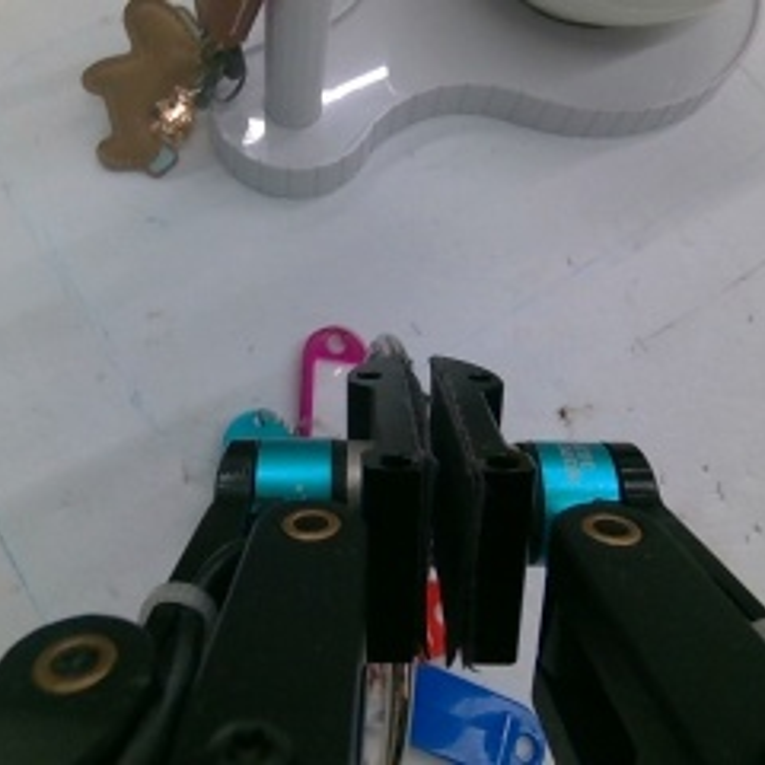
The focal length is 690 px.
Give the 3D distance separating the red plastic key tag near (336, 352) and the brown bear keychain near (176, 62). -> About 0.110 m.
